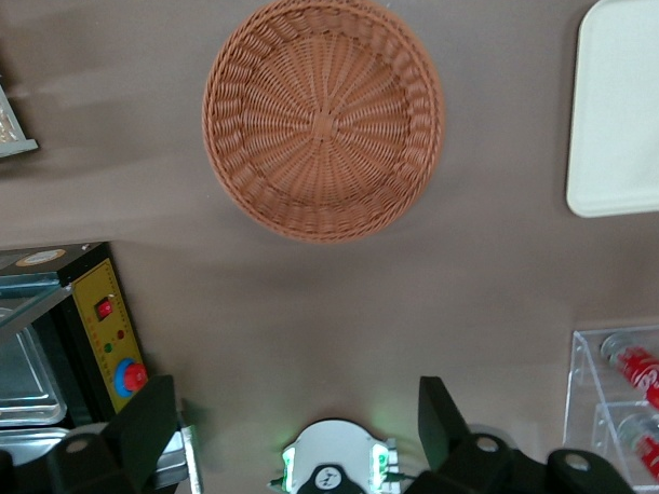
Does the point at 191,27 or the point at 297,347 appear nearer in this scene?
the point at 191,27

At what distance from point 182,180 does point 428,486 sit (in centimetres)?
57.9

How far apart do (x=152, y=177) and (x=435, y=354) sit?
507mm

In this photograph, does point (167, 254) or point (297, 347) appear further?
point (297, 347)

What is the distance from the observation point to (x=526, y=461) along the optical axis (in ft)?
0.35

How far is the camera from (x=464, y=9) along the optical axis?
498 mm

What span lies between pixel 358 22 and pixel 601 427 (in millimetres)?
695

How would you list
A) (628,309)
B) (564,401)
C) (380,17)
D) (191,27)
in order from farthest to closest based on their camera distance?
(564,401), (628,309), (191,27), (380,17)

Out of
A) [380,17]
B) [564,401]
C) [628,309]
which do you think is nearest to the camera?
[380,17]

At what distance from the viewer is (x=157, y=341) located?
0.69 metres

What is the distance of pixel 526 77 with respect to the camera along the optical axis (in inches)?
20.47

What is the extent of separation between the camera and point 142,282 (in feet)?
2.16

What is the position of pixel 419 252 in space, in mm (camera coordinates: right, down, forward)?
(131, 9, 610)

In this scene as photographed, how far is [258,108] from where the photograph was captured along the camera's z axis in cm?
54.4

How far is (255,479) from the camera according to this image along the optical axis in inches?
31.21

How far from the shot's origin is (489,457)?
0.10 m

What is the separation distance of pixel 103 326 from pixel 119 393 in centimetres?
10.8

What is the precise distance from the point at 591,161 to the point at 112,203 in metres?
0.67

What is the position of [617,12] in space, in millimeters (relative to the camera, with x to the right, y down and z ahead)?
(336, -274, 488)

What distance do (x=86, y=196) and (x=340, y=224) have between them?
376 millimetres

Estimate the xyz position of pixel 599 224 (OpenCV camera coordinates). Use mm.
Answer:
(376, -31, 579)

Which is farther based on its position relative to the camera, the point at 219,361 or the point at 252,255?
the point at 219,361

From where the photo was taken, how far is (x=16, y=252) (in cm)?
63.1
